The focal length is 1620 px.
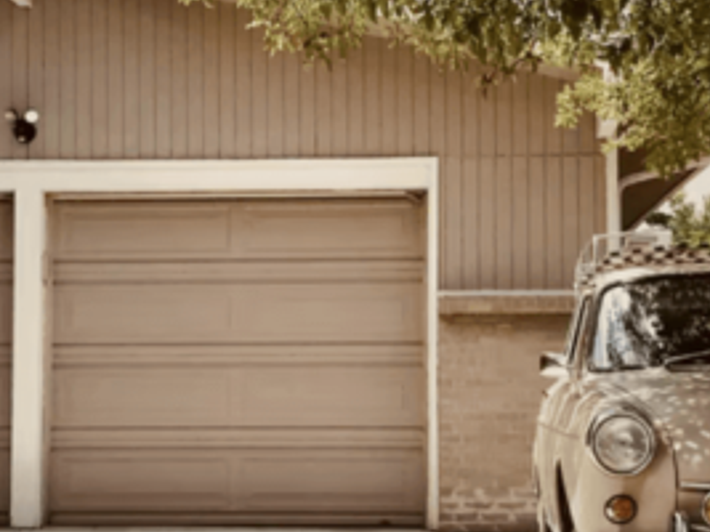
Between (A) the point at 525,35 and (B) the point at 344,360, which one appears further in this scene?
(B) the point at 344,360

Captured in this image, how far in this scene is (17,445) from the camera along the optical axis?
499 inches

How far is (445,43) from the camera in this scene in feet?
29.2

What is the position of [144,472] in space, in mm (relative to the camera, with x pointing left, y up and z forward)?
(1677, -1644, 12850)

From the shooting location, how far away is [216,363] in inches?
507

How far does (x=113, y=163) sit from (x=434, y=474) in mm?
3510

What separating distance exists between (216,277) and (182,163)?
37.8 inches

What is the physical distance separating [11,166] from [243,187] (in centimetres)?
185

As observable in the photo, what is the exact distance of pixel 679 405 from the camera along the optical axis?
21.0ft

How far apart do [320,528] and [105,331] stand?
234cm

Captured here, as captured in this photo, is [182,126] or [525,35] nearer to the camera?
[525,35]

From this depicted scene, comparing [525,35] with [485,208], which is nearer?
[525,35]

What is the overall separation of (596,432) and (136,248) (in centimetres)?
731

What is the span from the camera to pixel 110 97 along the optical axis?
12.9 m

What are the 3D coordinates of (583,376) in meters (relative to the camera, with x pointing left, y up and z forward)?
(-1.04, -0.50, 7.42)

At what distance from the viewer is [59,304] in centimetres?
1302

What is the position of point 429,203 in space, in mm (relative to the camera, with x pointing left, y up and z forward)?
(-577, 485, 12647)

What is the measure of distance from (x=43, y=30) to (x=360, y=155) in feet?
8.98

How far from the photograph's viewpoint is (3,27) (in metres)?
13.0

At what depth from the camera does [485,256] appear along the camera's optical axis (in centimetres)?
1256

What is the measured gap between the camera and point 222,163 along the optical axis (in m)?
12.8
